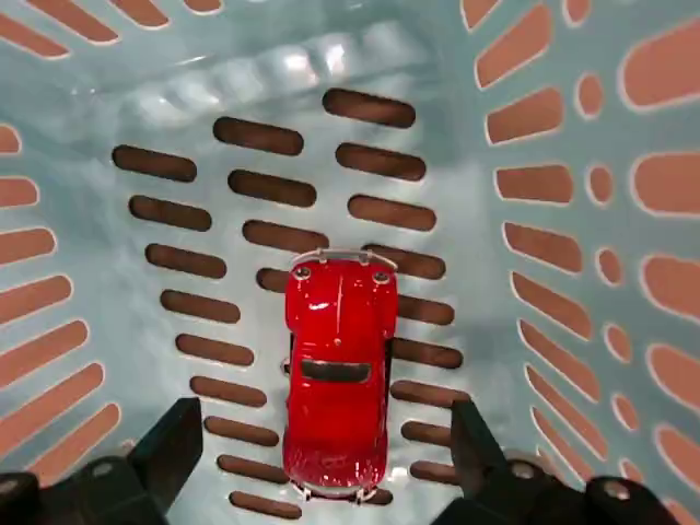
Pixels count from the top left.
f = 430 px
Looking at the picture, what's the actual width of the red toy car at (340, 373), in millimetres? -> Around 36 mm, I'd say.
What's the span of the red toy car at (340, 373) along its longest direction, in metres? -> 0.097 m.
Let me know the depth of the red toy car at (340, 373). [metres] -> 0.152 m from the camera.
